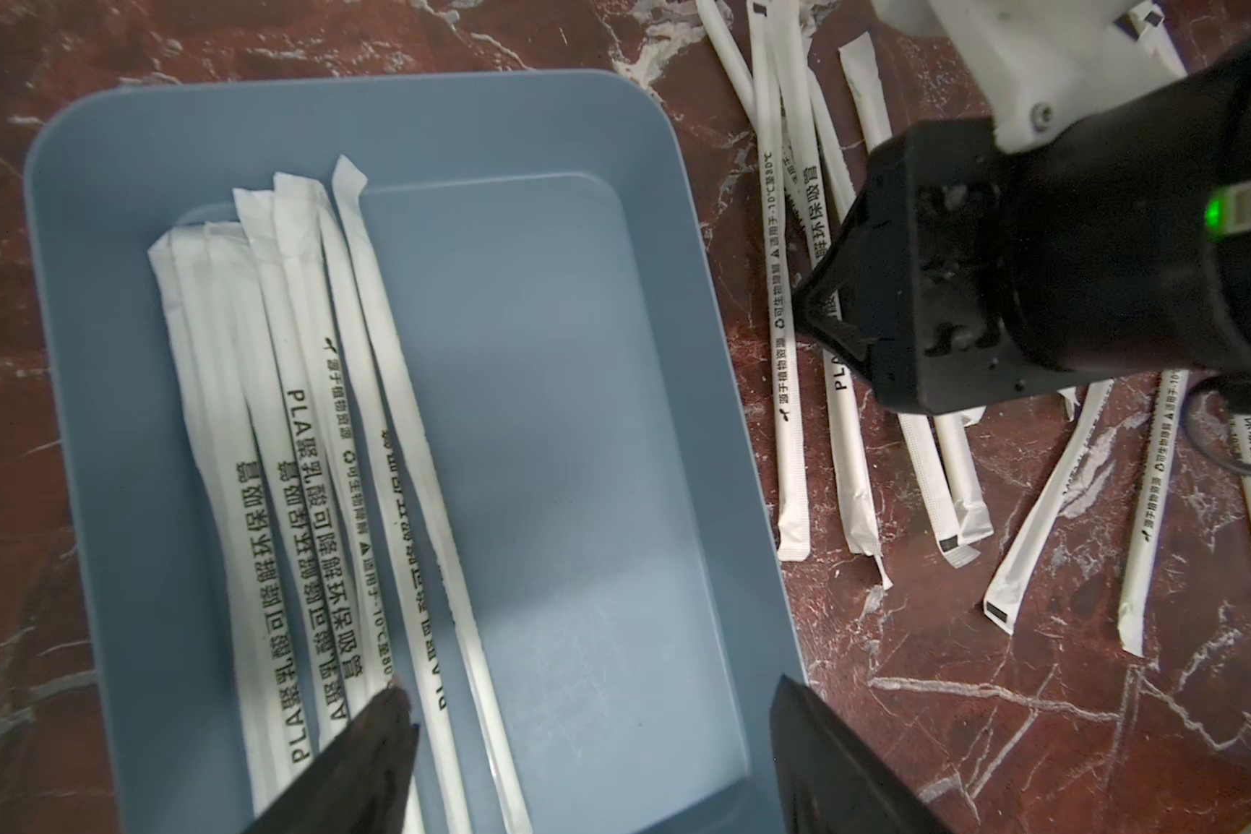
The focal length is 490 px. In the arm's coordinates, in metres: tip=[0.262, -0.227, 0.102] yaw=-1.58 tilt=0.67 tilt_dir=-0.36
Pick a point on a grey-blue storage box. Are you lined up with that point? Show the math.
Grey-blue storage box: pixel (529, 209)
Going straight down, the gripper lands at: (532, 616)
Offset right in the image ≈ -0.003 m
Offset up in the image ≈ 0.147 m
Image right, in the arm's axes = (cos(yaw), sin(yaw)) = (cos(-1.58), sin(-1.58)) = (-0.009, -1.000)
Image up, in the arm's axes = (-sin(yaw), cos(yaw)) = (1.000, -0.009)
Move = offset right × image right + offset up × image up = -0.003 × (-0.009, -1.000) + 0.147 × (1.000, -0.009) = (0.147, 0.002) m
New position = tip + move = (0.262, -0.227) + (0.147, 0.002) = (0.409, -0.225) m
Length of the move = √(0.147² + 0.002²) = 0.147 m
Lined up (within 0.02 m)? 0.147 ≥ 0.02, so no
